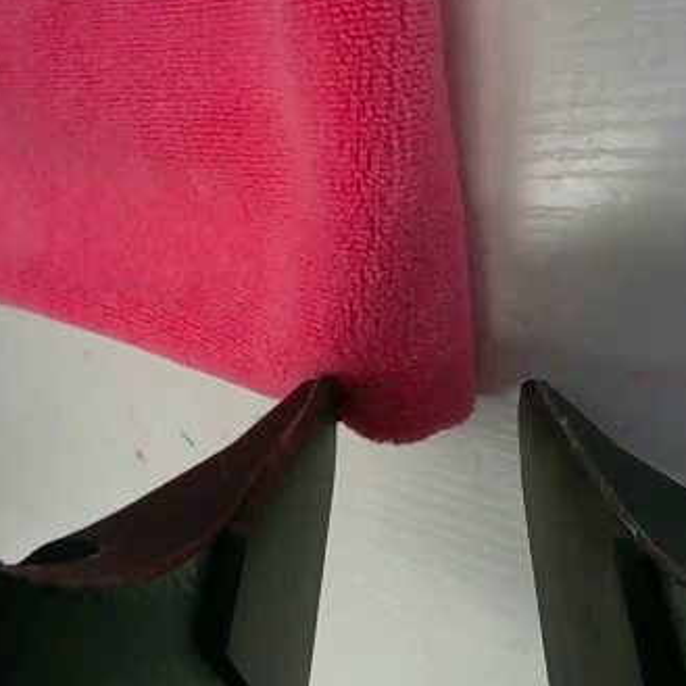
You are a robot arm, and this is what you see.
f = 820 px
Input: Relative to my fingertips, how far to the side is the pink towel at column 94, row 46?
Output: left by 71 mm
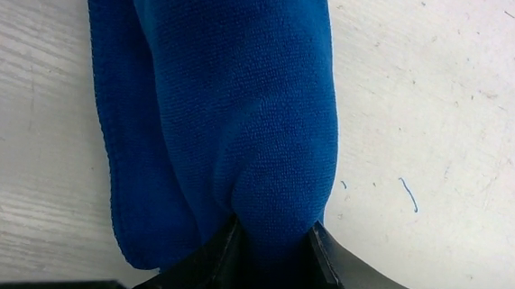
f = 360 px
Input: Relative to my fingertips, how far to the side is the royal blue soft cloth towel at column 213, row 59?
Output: left by 21 mm
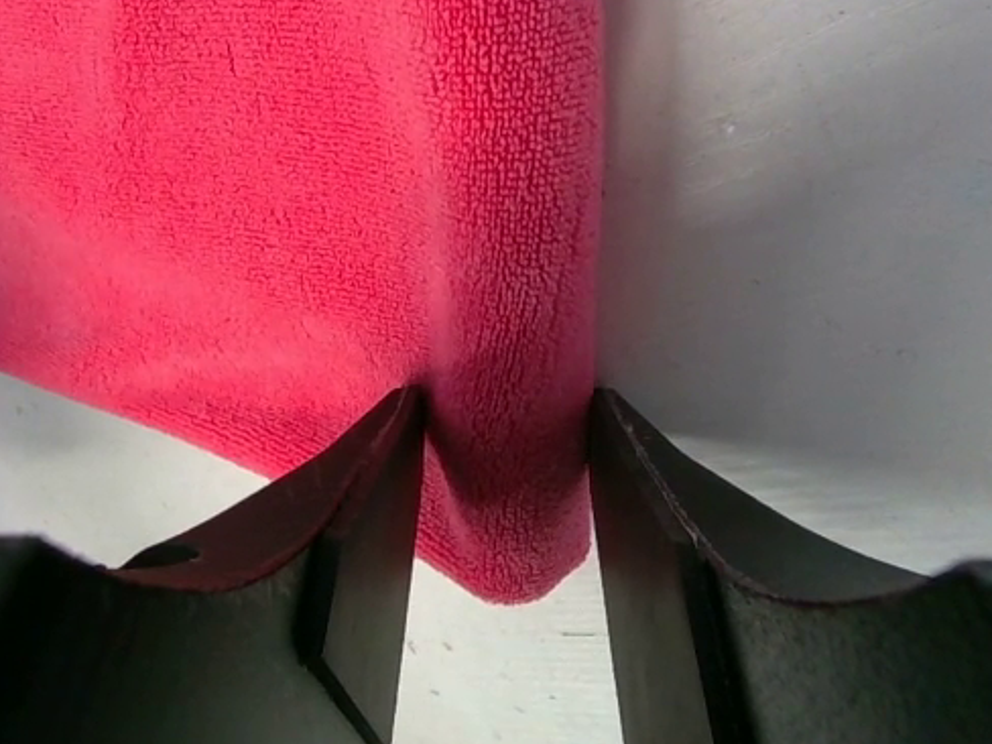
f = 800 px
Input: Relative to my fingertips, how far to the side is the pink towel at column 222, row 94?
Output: left by 50 mm
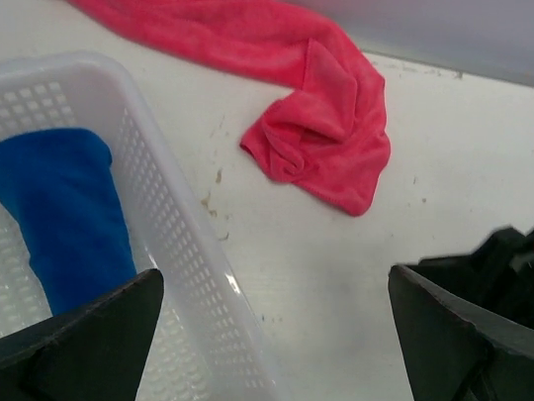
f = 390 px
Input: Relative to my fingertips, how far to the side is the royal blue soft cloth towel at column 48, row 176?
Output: left by 181 mm
